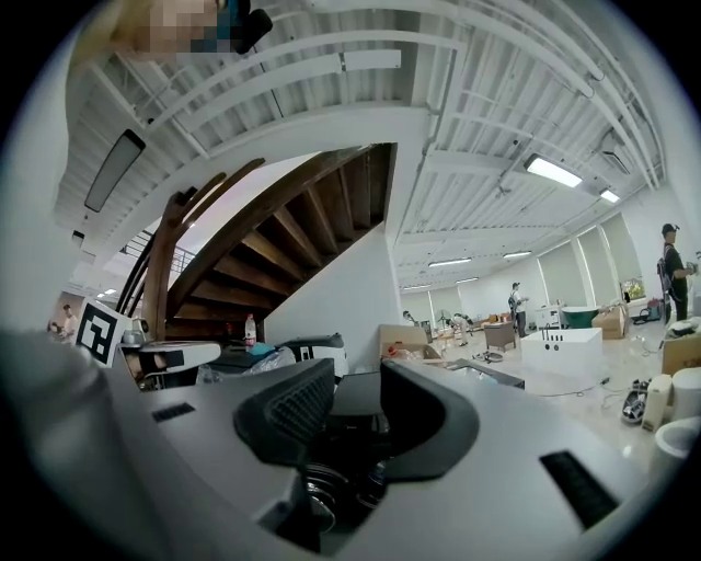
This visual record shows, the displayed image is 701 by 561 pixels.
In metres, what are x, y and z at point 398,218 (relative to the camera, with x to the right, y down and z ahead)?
(0.523, -0.746, 1.918)

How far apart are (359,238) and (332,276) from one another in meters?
0.609

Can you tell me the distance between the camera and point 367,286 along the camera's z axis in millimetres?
2049

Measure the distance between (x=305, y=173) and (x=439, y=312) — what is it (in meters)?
5.301

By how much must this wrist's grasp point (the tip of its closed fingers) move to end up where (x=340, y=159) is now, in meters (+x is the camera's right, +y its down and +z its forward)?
(-0.092, -0.840, 0.835)

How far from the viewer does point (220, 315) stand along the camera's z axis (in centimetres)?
132.7

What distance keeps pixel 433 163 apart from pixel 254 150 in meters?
1.399

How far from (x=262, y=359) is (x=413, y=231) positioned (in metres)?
2.830

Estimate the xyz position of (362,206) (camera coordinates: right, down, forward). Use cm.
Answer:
(7.2, -77.8, 167.1)

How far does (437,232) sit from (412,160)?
2000 millimetres

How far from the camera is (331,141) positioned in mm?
901

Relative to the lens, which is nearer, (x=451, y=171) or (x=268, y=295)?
(x=451, y=171)

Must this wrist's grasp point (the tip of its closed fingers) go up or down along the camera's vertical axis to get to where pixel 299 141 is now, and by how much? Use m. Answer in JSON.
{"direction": "up", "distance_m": 0.948}

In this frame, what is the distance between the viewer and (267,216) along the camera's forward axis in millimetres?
905

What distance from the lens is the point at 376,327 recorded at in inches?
76.66

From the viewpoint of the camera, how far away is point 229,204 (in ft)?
3.028

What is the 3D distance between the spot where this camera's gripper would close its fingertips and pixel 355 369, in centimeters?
183.2

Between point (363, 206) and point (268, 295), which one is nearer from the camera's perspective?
point (363, 206)

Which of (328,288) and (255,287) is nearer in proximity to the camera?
(255,287)

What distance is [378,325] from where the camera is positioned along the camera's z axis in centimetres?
195.2

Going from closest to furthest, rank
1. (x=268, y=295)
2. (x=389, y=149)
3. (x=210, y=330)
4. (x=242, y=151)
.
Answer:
1. (x=242, y=151)
2. (x=389, y=149)
3. (x=210, y=330)
4. (x=268, y=295)

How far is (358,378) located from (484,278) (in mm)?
5568

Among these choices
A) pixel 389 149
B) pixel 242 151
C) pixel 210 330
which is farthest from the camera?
pixel 210 330

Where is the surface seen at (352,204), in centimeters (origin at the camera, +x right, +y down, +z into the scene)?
(-3.2, -78.2, 162.6)

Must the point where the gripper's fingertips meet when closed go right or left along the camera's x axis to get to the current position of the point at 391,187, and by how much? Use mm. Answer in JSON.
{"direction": "right", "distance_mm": 346}

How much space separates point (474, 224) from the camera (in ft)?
8.437

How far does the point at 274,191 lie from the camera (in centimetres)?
91.6
